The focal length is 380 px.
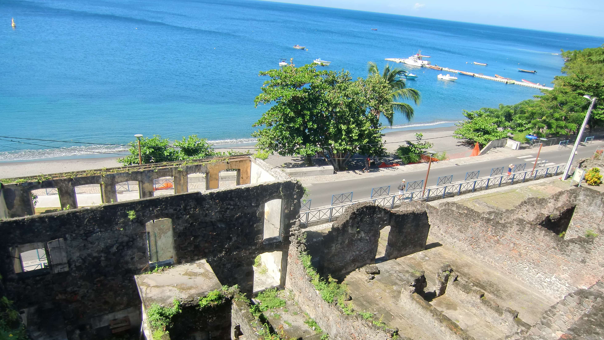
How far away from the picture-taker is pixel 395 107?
133ft

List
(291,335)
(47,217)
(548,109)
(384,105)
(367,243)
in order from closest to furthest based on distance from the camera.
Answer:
1. (47,217)
2. (291,335)
3. (367,243)
4. (384,105)
5. (548,109)

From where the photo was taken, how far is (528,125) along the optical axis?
1755 inches

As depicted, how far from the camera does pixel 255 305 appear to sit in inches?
593

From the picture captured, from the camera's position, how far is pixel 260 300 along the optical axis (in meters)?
16.3

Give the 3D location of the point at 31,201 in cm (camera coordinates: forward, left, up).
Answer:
(1385, 972, -114)

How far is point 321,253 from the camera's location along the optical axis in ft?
56.2

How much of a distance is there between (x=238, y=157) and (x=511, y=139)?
118 feet

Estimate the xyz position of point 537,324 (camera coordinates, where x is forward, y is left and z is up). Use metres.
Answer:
(12.12, -7.44, -4.87)

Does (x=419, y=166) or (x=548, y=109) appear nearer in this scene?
(x=419, y=166)

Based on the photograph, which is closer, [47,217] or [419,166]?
[47,217]

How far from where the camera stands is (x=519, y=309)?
54.0ft

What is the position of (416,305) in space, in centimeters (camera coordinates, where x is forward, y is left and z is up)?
(1512, -452, -530)

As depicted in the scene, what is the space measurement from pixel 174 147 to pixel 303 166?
439 inches

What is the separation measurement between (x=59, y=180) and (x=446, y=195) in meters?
23.2

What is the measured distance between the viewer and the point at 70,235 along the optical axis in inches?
469

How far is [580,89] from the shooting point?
42057mm

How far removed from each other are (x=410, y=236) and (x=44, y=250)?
51.7 feet

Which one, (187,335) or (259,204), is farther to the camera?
(259,204)

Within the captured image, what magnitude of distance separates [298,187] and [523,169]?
89.7 ft

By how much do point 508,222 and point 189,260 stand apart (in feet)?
48.2

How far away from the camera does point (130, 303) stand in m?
13.8

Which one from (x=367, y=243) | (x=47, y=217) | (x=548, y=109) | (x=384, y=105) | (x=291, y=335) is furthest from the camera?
(x=548, y=109)
